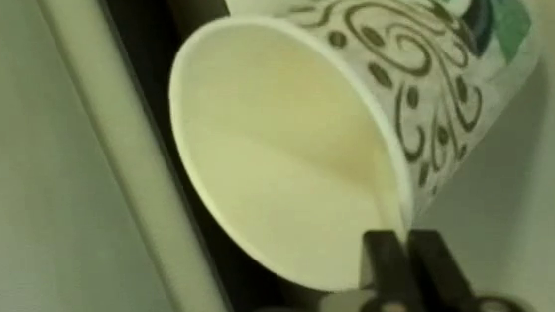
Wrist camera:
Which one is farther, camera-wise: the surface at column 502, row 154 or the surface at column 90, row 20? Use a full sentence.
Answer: In terms of distance to the camera, between the surface at column 502, row 154 and the surface at column 90, row 20 the larger belongs to the surface at column 90, row 20.
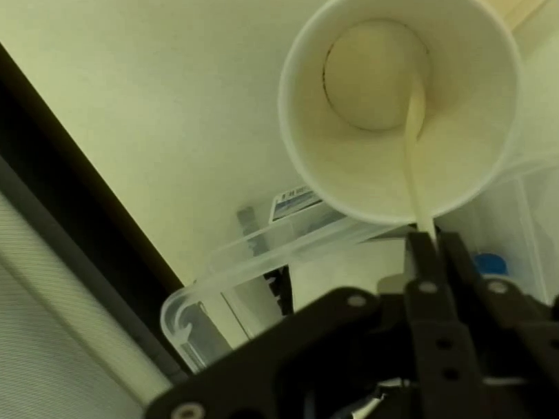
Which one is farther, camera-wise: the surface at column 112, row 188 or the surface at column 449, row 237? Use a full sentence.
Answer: In terms of distance to the camera, between the surface at column 112, row 188 and the surface at column 449, row 237 the larger belongs to the surface at column 112, row 188.
